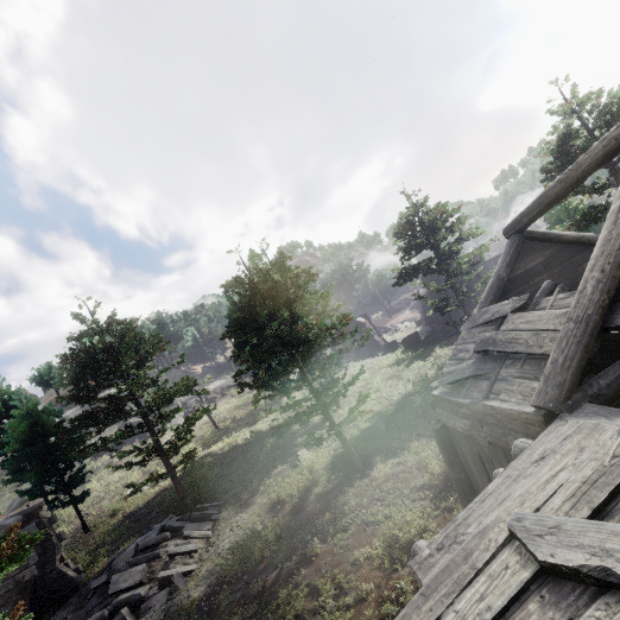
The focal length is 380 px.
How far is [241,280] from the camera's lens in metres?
15.8

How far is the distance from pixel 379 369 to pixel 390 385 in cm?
506

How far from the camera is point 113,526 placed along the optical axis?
22011 mm

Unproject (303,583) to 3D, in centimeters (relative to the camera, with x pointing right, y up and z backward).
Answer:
(-15, -736, -986)

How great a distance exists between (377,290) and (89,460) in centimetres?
4611

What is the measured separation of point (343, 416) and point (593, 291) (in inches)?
706

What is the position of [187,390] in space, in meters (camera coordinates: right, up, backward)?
(-6.14, -4.12, -19.50)

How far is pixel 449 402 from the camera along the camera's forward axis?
26.4ft

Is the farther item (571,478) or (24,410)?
(24,410)

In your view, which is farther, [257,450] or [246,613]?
[257,450]

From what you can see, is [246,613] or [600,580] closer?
[600,580]

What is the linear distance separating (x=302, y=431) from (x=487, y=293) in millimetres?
16882

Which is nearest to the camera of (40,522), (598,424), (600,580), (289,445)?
(600,580)

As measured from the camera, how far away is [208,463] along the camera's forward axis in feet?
82.5

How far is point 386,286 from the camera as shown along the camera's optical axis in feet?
209

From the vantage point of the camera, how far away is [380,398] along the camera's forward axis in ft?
76.6

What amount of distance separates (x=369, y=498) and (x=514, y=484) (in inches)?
372

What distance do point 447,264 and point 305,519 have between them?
55.7ft

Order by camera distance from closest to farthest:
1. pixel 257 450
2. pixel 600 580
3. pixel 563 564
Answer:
pixel 600 580 < pixel 563 564 < pixel 257 450

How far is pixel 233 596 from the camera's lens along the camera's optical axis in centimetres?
1103

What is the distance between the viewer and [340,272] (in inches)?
3057

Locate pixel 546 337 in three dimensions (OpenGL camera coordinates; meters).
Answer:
(3.88, -0.47, -5.93)

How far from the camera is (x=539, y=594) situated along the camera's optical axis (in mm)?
2786
